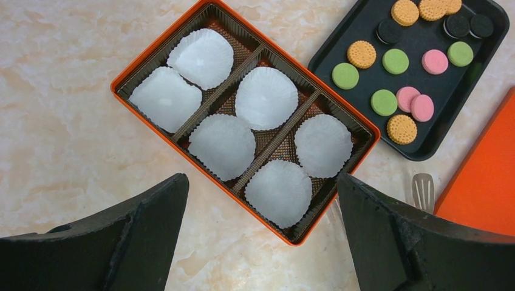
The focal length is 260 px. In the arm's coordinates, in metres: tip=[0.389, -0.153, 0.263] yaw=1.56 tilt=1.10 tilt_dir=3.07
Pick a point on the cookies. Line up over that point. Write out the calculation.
Cookies: pixel (398, 60)
Spot straight below the gripper: (244, 195)
Gap right in the picture ≈ 0.257 m
Gap up in the picture ≈ 0.225 m
Picture right, in the arm's axes = (cos(yaw), sin(yaw)) = (cos(1.56), sin(1.56)) = (0.011, 1.000)
Picture up, in the arm's axes = (-sin(yaw), cos(yaw)) = (-1.000, 0.011)
Move = gap right × picture right + gap up × picture up = 0.257 × (0.011, 1.000) + 0.225 × (-1.000, 0.011) = (-0.222, 0.259) m
Goal = tip + move = (0.389, -0.153) + (-0.222, 0.259) = (0.167, 0.106) m
Length of the move = √((-0.222)² + 0.259²) = 0.341 m
Lined up already (within 0.02 m)? 0.341 ≥ 0.02, so no
